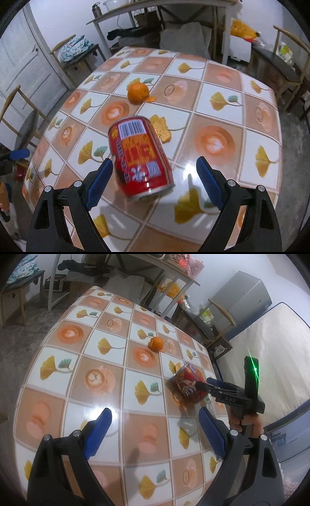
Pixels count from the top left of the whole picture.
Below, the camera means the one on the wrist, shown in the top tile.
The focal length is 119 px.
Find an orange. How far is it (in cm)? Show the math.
Location: (138, 92)
Endpoints: (127, 93), (149, 93)
Apparent size = 149 − 127 = 22 px
Real size ≈ 4.4 cm
Depth = focal length × real size ÷ apparent size = 119 × 4.4 ÷ 22 = 23.8 cm
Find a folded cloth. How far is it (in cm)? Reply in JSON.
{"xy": [72, 48], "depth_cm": 88.2}
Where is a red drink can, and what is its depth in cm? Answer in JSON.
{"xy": [138, 157], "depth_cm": 11.1}
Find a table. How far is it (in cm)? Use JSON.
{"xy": [213, 141], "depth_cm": 16.8}
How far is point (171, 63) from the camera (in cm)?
30.5
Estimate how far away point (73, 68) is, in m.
0.992
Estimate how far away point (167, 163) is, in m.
0.122
